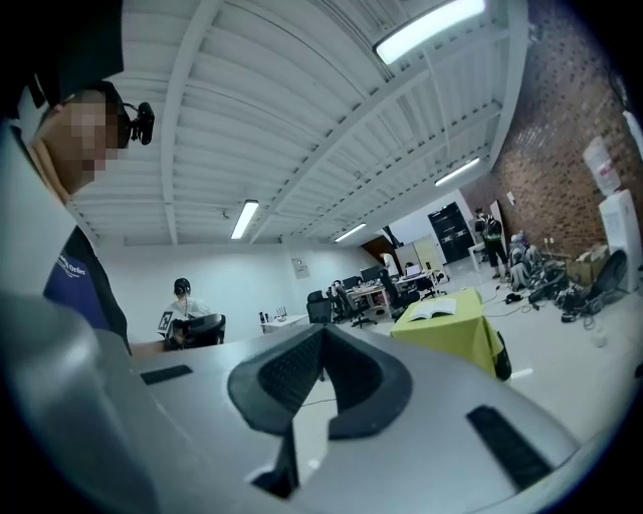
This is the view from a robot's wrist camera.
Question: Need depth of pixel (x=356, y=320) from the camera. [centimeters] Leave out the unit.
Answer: 392.1

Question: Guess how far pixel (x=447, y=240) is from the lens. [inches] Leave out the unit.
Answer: 276.4

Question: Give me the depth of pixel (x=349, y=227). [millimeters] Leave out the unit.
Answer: 5202

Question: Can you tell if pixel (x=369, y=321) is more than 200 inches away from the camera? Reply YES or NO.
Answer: NO

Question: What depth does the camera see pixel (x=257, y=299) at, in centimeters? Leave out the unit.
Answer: 330.5

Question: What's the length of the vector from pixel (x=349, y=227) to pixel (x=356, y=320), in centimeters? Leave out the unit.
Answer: 303.8

